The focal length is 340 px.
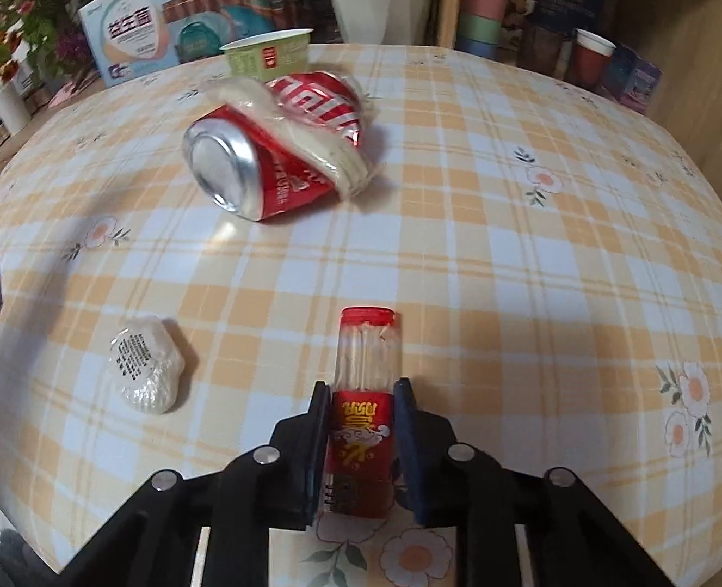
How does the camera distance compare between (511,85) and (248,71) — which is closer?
(248,71)

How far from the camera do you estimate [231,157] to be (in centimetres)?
13.8

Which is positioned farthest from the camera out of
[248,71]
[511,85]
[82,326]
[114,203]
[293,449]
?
[511,85]

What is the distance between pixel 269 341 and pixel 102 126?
15.88 inches

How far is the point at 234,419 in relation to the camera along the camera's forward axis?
0.12m

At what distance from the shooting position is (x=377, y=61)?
0.32 meters

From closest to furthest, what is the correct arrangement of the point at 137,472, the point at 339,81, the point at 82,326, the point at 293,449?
1. the point at 293,449
2. the point at 137,472
3. the point at 82,326
4. the point at 339,81

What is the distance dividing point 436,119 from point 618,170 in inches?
7.03

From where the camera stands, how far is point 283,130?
161 millimetres

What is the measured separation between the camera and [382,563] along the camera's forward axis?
0.09 metres

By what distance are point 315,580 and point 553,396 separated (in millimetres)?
125

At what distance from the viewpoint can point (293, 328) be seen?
0.14 meters

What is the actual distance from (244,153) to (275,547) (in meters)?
0.17

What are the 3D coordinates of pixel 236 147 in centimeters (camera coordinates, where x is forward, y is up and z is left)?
(13.7, 6.8, 5.7)

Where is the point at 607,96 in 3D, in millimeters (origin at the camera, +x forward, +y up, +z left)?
(407, 368, -447)

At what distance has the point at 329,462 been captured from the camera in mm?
107

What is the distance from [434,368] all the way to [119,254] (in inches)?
7.69

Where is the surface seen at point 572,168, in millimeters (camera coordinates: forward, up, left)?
(218, 103, -170)

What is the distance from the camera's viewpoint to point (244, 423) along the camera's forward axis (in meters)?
0.12

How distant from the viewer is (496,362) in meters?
0.14

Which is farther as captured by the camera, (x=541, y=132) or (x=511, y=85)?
(x=511, y=85)

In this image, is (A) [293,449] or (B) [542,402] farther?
(B) [542,402]

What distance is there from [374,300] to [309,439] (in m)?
0.08
